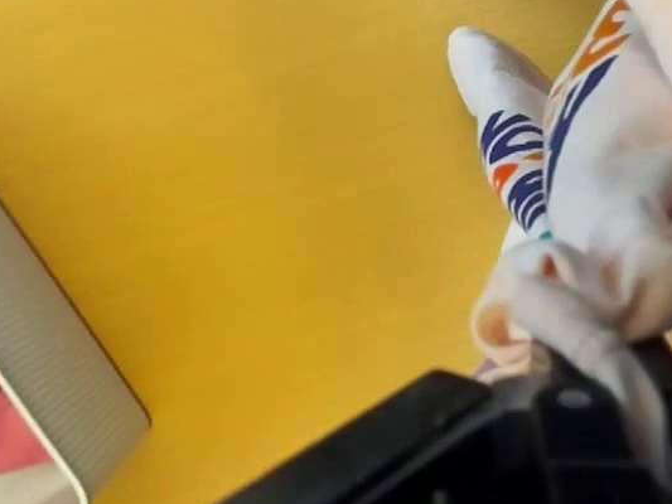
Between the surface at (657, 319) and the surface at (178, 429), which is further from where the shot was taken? the surface at (178, 429)
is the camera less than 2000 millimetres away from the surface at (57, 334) yep
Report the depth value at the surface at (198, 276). roughly 815 millimetres
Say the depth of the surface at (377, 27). roughly 747 millimetres
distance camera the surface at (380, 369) roughly 800 millimetres
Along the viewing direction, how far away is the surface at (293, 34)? roughly 762 millimetres
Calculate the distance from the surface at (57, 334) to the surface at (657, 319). roughly 689 millimetres
